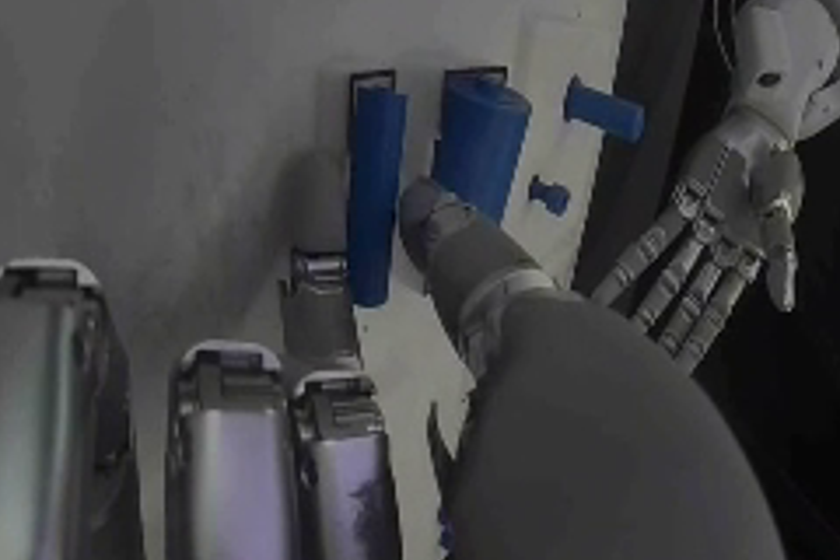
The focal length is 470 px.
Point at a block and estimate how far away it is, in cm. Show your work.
Position in the image: (484, 138)
Endpoints: (444, 138), (518, 156)
Size in the image = √((518 − 444)² + (156 − 138)²) = 76 px
Physical size ≈ 2.6 cm
Depth = focal length × physical size / size in the image = 470 × 2.6 / 76 = 16.1 cm
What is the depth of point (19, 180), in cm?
8.3
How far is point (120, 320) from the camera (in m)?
0.113
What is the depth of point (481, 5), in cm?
18.1
